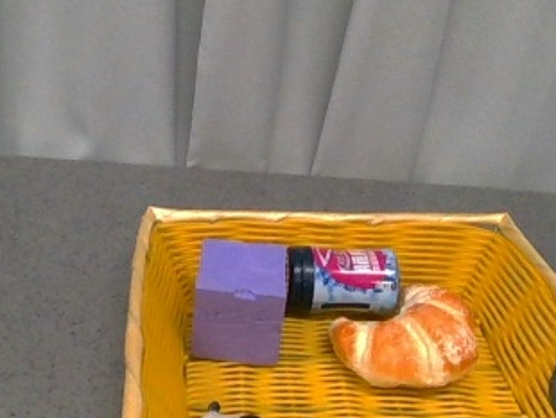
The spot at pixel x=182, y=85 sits 27 in from the camera.
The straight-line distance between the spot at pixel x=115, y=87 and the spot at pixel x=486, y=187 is 15 in.
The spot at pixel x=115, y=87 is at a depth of 26 in.
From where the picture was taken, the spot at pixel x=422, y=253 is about 22 in away.
